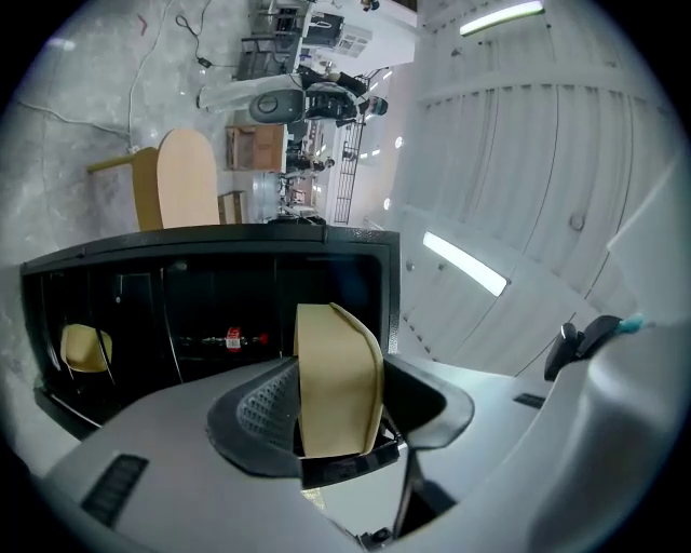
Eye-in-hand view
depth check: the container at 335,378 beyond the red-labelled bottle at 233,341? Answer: No.
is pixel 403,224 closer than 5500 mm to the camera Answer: Yes.
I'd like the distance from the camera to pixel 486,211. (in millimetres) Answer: 1290 mm.
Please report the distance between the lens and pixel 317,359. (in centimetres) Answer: 8.7 cm.
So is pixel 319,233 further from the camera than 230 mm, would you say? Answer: No.
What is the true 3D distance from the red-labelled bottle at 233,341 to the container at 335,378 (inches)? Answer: 13.4 in.
